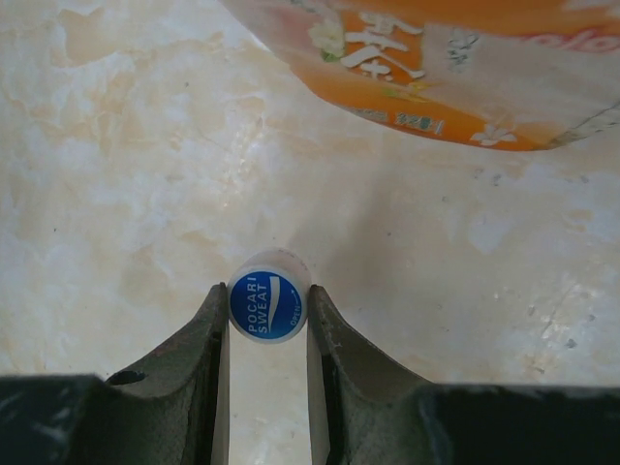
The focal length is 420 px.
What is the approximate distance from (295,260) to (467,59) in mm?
84

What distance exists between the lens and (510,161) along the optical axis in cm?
16.1

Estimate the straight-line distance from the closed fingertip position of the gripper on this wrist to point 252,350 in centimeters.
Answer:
6.8

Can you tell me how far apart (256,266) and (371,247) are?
0.205 feet

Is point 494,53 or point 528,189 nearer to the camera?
point 494,53

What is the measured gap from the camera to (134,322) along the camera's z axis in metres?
0.224

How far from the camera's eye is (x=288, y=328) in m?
0.137

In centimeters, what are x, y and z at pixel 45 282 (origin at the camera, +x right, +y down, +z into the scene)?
(-15.9, 3.0, 24.1)

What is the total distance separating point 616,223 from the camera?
153 mm

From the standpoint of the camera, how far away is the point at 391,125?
0.157m

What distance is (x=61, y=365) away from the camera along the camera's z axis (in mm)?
245

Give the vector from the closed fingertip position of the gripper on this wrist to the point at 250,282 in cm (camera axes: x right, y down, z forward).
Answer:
(-0.6, -0.5, -1.3)

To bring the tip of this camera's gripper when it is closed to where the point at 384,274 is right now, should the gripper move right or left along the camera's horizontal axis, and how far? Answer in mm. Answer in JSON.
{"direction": "right", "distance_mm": 44}

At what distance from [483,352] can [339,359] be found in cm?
11.0

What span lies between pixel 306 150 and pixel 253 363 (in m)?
0.105

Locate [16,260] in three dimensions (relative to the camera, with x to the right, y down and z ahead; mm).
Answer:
(-181, 17, 246)

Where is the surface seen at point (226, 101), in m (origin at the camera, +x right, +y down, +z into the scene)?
(-0.039, -0.061, 0.192)

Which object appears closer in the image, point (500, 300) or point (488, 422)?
point (488, 422)

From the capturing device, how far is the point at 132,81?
20.6 centimetres

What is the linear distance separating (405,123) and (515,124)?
0.038m

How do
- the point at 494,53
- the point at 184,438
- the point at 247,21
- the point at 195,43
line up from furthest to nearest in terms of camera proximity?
the point at 195,43 > the point at 247,21 > the point at 494,53 > the point at 184,438

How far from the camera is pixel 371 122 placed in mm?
174

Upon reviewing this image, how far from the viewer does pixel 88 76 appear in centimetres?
21.4

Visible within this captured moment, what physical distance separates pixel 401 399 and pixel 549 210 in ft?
0.470

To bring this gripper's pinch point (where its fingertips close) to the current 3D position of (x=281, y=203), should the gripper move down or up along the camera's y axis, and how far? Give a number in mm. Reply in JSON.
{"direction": "up", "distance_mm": 34}

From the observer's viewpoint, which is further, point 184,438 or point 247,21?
point 247,21

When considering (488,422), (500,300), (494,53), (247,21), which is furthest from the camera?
(500,300)
